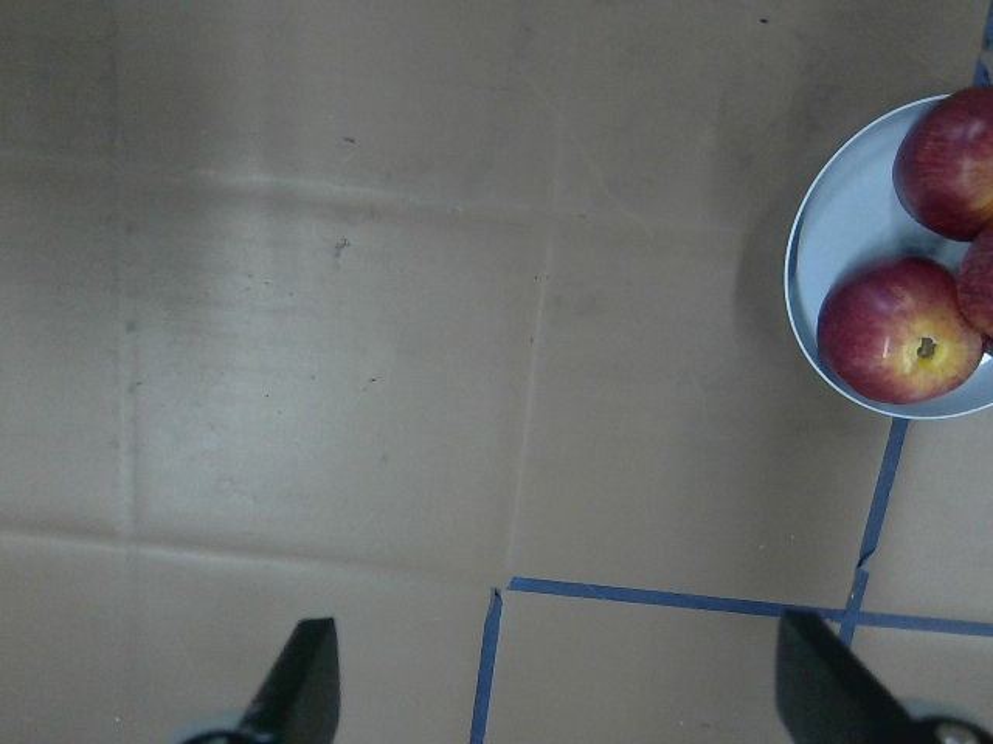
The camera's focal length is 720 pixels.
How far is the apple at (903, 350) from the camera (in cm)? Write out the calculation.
Real size: about 7.6 cm
Opposite edges: (863, 267), (926, 398)
Size in the image = sqrt((926 - 863)^2 + (398 - 267)^2) = 145 px
Distance from the camera = focal length * real size / size in the image = 720 * 7.6 / 145 = 37.7 cm
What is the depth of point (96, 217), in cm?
41.9
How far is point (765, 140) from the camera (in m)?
0.407
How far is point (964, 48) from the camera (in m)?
0.395
